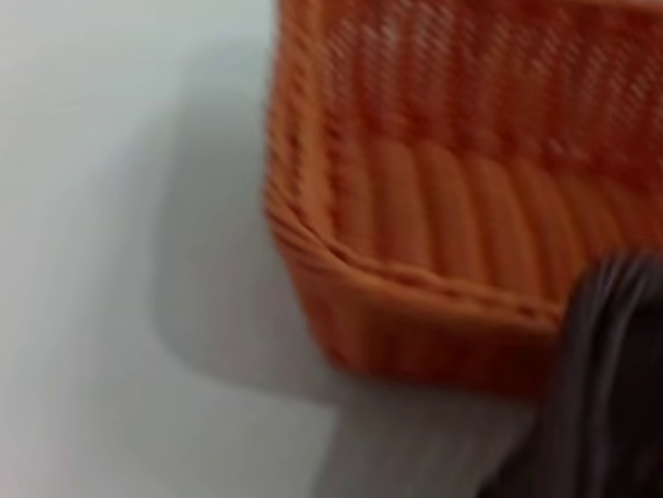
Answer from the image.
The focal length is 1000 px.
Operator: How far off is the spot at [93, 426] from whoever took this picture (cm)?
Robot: 41.7 cm
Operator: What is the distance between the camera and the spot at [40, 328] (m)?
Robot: 0.440 m
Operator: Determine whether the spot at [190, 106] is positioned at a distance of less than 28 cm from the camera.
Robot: no
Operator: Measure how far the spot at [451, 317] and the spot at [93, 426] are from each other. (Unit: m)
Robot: 0.152 m
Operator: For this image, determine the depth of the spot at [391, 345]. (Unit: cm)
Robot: 41.7 cm
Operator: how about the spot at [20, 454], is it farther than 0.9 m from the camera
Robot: no
